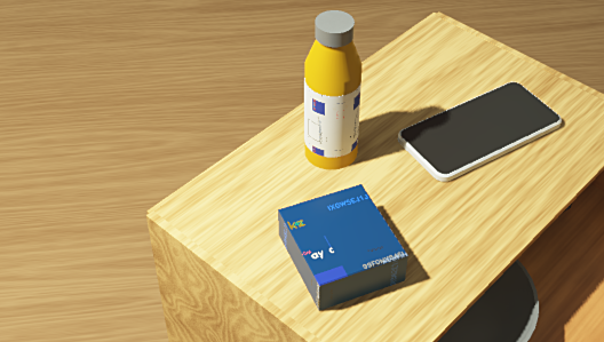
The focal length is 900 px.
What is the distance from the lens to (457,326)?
751 millimetres

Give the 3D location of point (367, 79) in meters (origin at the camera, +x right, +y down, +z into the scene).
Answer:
(0.062, -0.087, 0.847)

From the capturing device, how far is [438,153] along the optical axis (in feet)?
2.50

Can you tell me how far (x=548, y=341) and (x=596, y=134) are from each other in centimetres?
19.0

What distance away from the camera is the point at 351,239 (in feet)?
2.18

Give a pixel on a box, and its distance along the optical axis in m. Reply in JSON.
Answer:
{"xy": [341, 246], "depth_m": 0.661}

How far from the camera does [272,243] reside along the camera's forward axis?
70.4 cm

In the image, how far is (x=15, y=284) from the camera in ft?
3.02

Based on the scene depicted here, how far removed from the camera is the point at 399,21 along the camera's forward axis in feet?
4.08

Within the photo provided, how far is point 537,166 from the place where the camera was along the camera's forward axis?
0.76 metres

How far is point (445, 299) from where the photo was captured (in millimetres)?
665

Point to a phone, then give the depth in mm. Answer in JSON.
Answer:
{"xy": [478, 130], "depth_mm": 784}

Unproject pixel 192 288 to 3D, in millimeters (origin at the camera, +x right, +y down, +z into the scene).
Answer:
(-89, 96, 738)

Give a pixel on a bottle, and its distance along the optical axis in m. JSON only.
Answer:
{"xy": [332, 93], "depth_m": 0.701}
